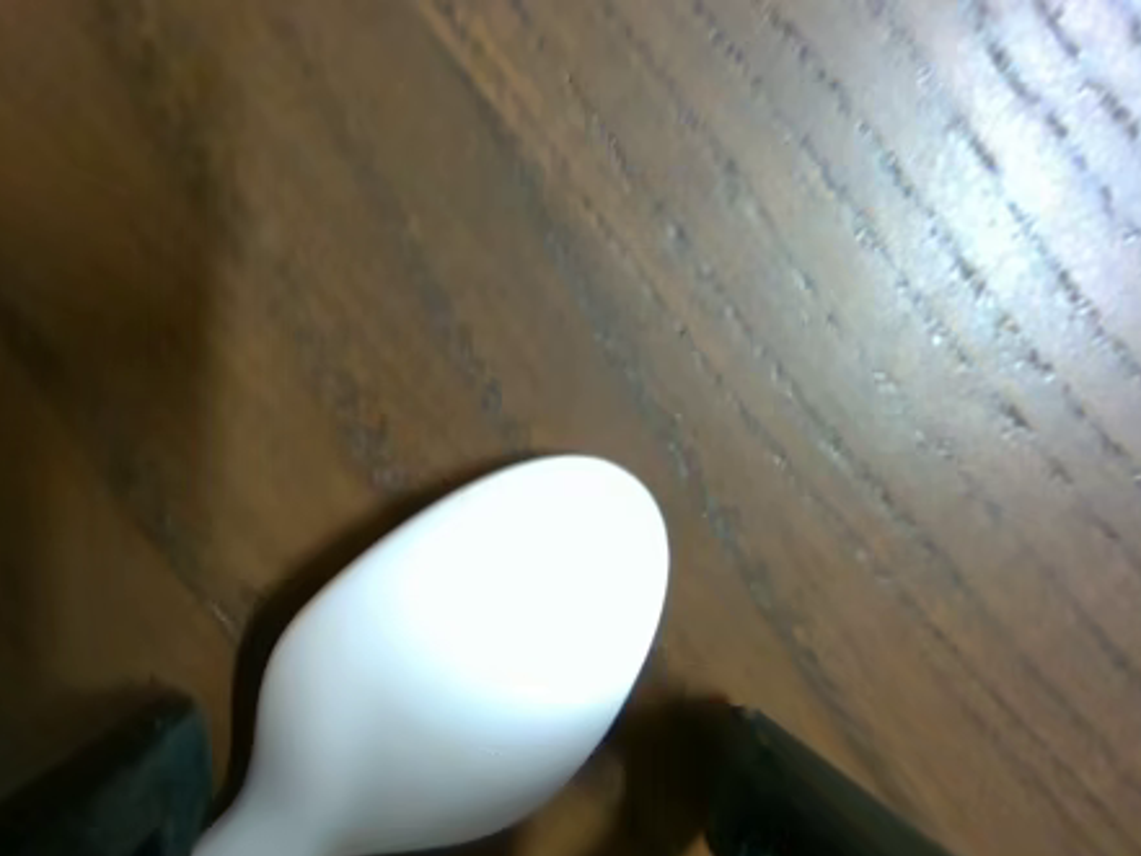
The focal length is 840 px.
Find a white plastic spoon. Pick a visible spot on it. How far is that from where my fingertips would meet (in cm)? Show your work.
Where the fingertips would meet: at (451, 770), depth ≈ 9.5 cm
White plastic spoon: at (456, 660), depth ≈ 8.8 cm
Forward = object depth − fingertip depth = 8.8 − 9.5 = -0.7 cm
Right of the fingertips ≈ 0.1 cm
Down from the fingertips ≈ -1.4 cm
Straight-line distance = √(forward² + right² + down²) = √((-0.7)² + 0.1² + (-1.4)²) = 1.6 cm
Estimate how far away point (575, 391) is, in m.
0.088
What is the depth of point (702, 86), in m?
0.080
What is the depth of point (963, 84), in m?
0.080
